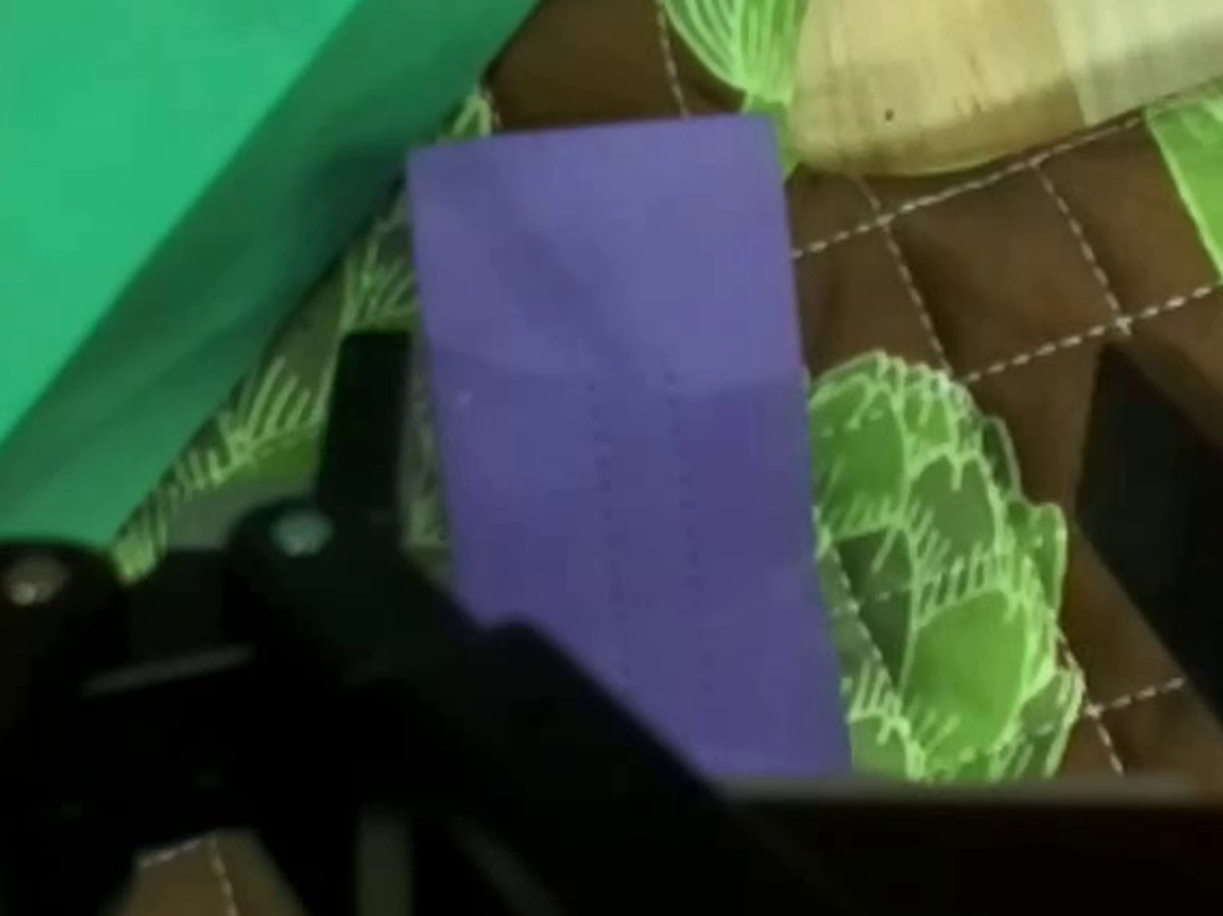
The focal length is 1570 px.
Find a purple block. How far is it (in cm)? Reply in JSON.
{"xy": [603, 234], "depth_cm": 15.6}
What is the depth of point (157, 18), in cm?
16.4
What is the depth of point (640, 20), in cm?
19.7
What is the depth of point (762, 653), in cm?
15.5
